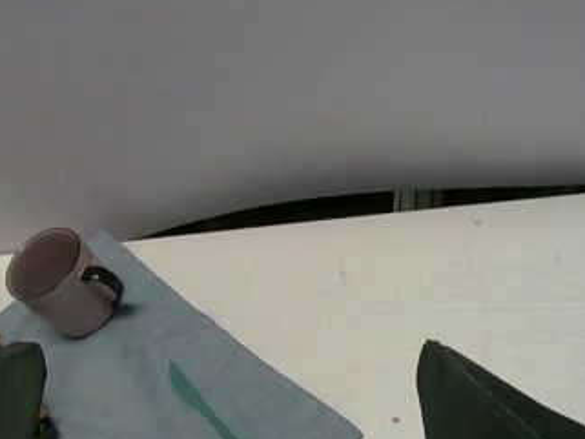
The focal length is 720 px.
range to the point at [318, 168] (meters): 0.722
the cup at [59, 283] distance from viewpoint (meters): 0.685
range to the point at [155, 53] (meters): 0.630
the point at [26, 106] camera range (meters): 0.697
